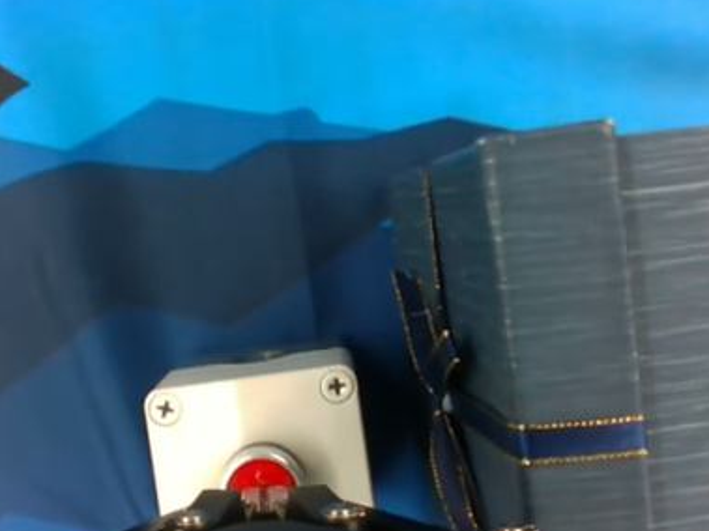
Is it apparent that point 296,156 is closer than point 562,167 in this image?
No

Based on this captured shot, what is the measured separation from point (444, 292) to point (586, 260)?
0.212 ft

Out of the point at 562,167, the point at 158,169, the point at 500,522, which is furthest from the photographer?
the point at 158,169

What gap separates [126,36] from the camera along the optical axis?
35.3cm

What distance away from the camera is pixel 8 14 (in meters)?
0.350

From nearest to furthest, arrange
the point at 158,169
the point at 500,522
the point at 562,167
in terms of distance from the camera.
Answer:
the point at 562,167 → the point at 500,522 → the point at 158,169

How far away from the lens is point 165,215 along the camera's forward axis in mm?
356

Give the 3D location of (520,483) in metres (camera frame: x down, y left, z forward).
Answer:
(0.056, -0.042, 0.220)

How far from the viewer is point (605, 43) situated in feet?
1.187

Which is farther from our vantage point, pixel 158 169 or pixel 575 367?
pixel 158 169

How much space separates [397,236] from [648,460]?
5.96 inches

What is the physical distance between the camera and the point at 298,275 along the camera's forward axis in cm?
36.0

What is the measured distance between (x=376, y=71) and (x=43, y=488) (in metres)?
0.230

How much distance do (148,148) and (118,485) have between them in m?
0.147

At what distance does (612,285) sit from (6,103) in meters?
0.262

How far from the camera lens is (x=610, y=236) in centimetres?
21.6

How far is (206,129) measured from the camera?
0.356 m

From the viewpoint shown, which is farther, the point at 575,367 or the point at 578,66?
the point at 578,66

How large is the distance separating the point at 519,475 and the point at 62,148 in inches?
9.33

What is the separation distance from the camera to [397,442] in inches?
14.34

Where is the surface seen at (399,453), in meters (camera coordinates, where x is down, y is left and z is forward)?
(0.081, -0.019, 0.364)

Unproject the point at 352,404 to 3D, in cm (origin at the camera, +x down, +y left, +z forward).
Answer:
(4.7, 0.1, 28.4)

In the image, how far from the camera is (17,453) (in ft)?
1.173
